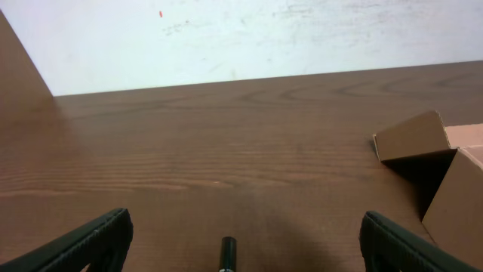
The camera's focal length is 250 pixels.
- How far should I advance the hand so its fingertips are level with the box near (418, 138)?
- Approx. 148 millimetres.
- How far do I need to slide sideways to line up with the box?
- Right: 176 millimetres.
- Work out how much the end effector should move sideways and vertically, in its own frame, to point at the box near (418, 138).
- Right: 176 millimetres, down: 37 millimetres.
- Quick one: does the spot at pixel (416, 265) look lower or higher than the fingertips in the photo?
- Lower.
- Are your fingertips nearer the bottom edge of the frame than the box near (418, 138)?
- Yes.
